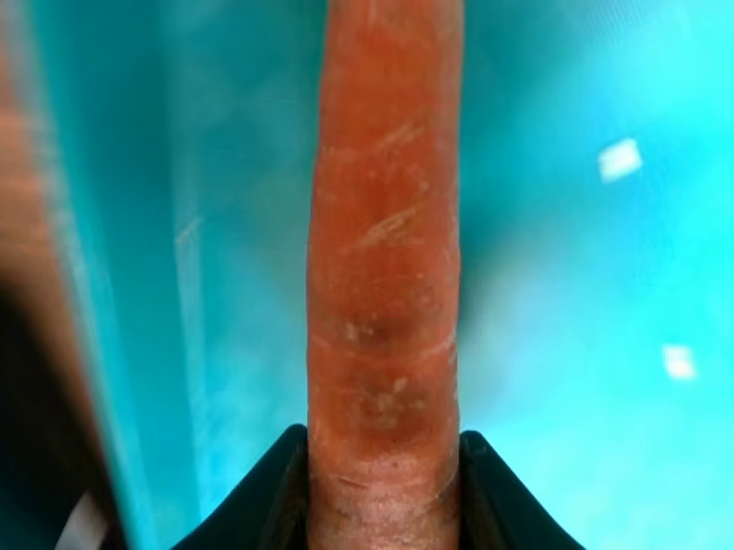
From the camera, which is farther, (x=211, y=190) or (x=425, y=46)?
(x=211, y=190)

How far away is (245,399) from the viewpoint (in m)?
0.13

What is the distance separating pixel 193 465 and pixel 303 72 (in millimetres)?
122

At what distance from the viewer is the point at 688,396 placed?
106 mm

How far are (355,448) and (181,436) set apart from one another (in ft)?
0.30

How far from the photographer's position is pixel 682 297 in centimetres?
9.3

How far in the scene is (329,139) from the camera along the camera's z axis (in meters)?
0.07

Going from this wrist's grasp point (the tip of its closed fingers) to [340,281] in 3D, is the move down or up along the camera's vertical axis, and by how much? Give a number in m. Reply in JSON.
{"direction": "up", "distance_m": 0.033}

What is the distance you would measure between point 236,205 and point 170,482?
0.325 feet

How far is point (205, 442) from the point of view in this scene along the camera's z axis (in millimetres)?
144

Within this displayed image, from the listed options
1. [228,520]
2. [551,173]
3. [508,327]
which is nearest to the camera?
[228,520]

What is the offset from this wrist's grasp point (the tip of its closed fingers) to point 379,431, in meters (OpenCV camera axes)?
(-0.001, -0.012, -0.026)

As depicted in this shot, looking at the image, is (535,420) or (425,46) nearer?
(425,46)

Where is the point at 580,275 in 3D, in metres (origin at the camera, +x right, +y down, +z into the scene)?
(0.041, 0.000, 0.094)

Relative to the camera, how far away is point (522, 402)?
0.12 metres

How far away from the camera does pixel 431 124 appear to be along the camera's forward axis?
0.209 feet

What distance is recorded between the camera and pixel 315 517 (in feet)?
0.25

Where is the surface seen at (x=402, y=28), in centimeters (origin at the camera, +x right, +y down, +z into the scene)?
(0.4, -3.0, 6.0)

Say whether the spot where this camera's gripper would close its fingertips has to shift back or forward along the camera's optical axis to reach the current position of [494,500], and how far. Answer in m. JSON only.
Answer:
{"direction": "back", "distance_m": 0.030}

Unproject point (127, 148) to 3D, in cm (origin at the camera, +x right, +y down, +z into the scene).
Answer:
(-4.4, -2.3, 9.3)

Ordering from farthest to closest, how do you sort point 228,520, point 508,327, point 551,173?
point 508,327, point 551,173, point 228,520

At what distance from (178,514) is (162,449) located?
0.113 feet

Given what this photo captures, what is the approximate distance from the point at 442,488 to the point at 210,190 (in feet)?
0.22

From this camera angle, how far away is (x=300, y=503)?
3.12 inches

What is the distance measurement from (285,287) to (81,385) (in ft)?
0.26

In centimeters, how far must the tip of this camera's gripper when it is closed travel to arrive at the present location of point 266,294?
4.1
